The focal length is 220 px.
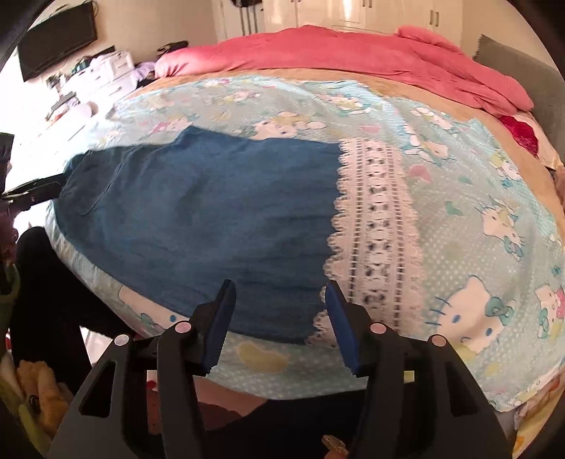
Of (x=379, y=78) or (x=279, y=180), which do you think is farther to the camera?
(x=379, y=78)

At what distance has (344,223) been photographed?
6.46 inches

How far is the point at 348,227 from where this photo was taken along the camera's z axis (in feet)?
0.529

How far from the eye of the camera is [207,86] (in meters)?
0.502

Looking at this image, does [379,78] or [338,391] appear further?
[379,78]

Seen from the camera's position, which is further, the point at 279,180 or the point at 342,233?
the point at 279,180

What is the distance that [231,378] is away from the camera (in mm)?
149

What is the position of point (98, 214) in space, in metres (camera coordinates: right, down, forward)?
(-0.240, -0.024, 0.210)

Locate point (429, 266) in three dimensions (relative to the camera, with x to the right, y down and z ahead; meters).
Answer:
(0.119, 0.027, 0.141)

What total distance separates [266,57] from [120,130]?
54.7 centimetres

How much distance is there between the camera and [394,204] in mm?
164

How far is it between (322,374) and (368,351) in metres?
0.076

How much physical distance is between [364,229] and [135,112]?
2.251ft

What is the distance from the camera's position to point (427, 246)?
0.151 metres

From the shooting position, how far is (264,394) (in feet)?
0.442

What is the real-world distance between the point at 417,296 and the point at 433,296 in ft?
0.050

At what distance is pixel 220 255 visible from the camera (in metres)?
0.163

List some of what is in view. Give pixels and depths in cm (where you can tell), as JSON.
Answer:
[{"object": "grey headboard", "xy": [530, 71]}, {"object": "pink quilt", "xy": [353, 53], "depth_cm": 53.4}, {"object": "white lace cuff", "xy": [374, 226]}, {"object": "dark TV", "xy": [57, 38]}]
